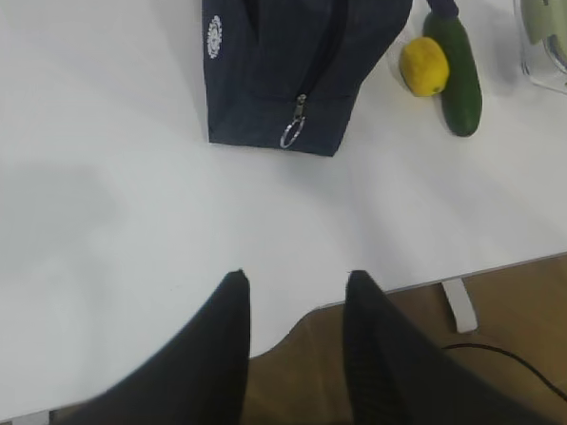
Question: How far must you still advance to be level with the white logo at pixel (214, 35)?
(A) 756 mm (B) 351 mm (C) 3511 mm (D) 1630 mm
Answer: (B)

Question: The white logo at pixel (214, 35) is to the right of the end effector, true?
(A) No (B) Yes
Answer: (A)

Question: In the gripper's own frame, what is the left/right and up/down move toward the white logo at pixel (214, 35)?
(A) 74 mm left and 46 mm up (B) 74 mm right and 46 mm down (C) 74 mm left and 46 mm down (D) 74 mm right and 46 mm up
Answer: (A)

